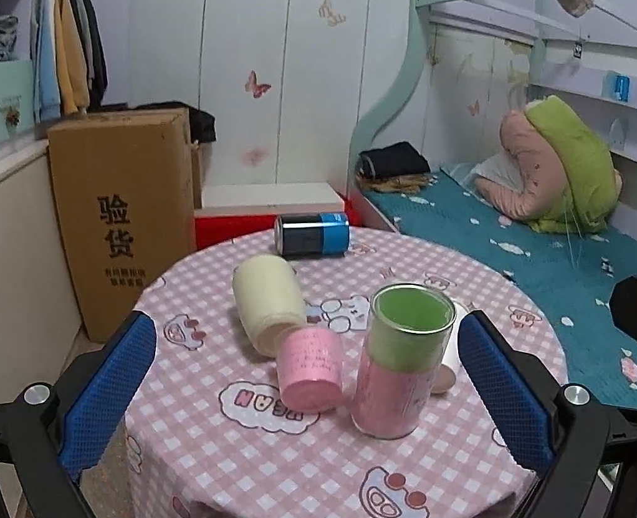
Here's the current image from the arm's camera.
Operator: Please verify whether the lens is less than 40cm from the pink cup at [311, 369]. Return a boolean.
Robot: True
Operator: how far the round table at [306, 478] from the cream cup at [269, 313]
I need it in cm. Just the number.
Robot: 17.0
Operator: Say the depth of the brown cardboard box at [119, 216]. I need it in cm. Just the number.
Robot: 109.7
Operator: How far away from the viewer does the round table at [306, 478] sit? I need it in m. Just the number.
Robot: 0.283
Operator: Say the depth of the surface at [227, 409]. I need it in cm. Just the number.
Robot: 34.3
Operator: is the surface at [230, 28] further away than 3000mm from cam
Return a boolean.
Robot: False
